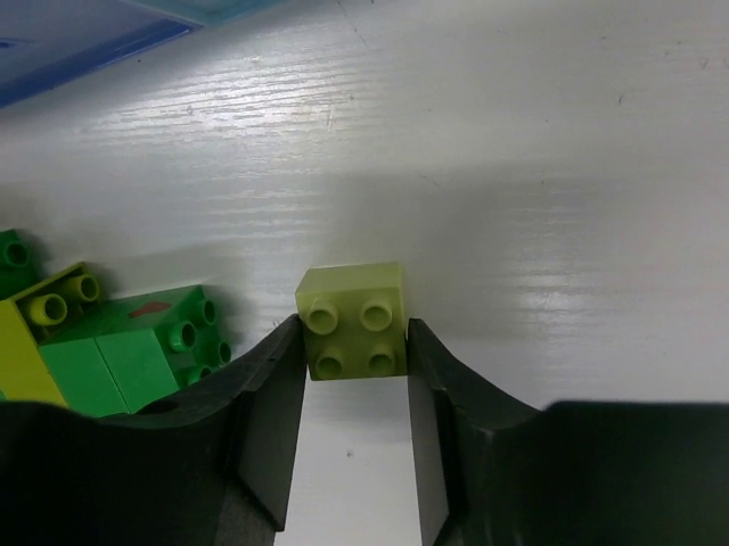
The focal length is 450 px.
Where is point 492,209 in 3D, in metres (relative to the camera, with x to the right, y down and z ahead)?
(0.036, -0.018, 0.137)

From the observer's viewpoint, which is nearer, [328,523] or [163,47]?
[163,47]

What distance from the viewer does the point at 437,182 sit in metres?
0.135

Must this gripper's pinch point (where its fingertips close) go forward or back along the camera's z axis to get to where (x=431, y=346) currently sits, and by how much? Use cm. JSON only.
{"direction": "back", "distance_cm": 3.6}

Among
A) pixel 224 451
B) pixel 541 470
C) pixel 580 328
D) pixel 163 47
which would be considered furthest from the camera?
pixel 580 328

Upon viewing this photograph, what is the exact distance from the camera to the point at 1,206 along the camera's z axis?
0.484 feet

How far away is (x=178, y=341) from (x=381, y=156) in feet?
0.264

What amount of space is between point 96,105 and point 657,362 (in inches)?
7.89

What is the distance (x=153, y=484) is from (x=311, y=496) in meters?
0.152

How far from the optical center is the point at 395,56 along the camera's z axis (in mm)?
124

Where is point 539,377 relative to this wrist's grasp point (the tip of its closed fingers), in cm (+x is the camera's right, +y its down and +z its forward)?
(6.4, 1.9, 0.9)

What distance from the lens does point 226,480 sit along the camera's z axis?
0.223ft

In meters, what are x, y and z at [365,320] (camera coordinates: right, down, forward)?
(-0.003, 0.014, 0.128)

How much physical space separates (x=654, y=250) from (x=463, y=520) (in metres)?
0.114

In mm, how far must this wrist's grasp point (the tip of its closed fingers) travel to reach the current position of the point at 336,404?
38

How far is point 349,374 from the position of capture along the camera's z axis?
5.34 inches

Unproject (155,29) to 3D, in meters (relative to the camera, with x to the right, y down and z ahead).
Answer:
(-0.057, -0.063, 0.115)

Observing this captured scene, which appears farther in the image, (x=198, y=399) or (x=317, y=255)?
(x=317, y=255)

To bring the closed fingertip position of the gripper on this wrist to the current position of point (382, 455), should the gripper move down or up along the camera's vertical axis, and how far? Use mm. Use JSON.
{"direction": "down", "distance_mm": 54}

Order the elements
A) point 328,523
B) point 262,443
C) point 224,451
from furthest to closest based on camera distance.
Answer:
point 328,523, point 262,443, point 224,451

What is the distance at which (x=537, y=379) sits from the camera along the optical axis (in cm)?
15.9

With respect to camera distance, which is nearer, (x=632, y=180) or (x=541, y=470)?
(x=541, y=470)

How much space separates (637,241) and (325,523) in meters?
0.166

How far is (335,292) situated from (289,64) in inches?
2.61

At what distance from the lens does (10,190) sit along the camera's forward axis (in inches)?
5.72

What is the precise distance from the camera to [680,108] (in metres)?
0.124

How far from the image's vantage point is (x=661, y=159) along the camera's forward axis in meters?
0.129
